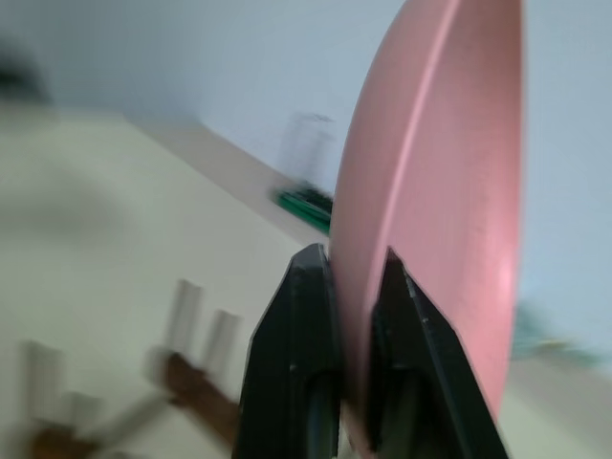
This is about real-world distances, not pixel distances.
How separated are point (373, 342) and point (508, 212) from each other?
16.6 centimetres

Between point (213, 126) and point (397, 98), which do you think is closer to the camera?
point (397, 98)

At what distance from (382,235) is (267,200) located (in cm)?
67.3

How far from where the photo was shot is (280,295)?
6.7 cm

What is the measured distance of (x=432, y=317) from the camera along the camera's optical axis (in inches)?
2.52

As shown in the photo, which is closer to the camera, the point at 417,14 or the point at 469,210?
the point at 417,14

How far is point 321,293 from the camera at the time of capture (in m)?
0.07

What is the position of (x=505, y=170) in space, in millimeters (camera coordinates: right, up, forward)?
(104, 30, 190)

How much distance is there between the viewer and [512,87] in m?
0.17

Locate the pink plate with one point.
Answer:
[440,163]

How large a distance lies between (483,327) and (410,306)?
15.2 centimetres

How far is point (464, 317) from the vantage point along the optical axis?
0.18 meters

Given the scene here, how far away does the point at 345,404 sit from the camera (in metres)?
0.07

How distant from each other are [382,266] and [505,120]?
151mm

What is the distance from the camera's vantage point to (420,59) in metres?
0.07

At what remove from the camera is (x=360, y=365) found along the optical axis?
2.57 inches

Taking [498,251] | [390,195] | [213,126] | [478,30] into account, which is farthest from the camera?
[213,126]

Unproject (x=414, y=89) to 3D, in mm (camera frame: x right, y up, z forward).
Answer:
(20, 25, 66)
